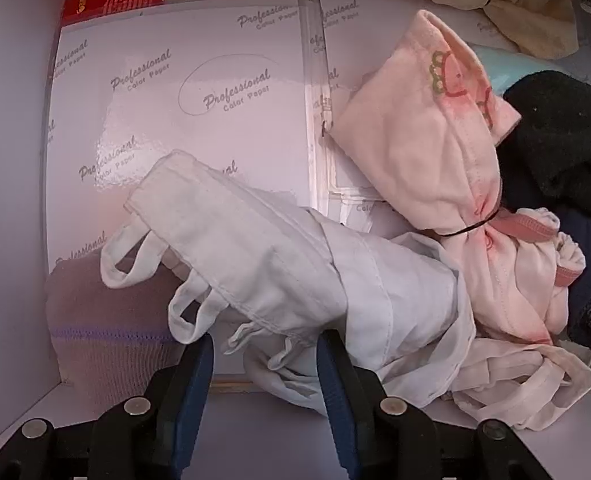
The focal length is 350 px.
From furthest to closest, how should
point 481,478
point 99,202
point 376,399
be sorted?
1. point 99,202
2. point 376,399
3. point 481,478

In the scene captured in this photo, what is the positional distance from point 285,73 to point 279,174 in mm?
58

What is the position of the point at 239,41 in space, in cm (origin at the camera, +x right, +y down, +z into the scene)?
(-3.0, -11.3, 17.6)

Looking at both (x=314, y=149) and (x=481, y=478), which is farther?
(x=314, y=149)

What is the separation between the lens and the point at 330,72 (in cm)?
18.2

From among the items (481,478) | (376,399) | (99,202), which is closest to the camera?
(481,478)

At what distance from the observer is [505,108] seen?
0.158 metres

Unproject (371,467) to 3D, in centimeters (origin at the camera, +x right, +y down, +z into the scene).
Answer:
(1.7, 4.9, 6.3)

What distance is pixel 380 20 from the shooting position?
0.185m

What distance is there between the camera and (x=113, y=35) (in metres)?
0.167

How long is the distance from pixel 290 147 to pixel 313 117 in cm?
2.1

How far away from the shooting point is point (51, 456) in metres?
0.053

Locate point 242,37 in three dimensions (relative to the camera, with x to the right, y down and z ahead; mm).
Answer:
(-28, -116, 176)

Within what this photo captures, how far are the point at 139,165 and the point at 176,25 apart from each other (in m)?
0.088

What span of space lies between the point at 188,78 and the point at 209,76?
0.039ft

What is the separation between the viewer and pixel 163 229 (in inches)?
3.73

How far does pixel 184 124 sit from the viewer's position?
174 millimetres

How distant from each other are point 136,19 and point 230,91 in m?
0.082

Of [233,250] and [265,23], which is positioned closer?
[233,250]

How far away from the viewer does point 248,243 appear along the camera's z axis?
100 millimetres

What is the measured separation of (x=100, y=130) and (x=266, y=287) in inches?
5.62

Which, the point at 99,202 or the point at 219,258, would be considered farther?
the point at 99,202

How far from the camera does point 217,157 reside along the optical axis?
177 millimetres
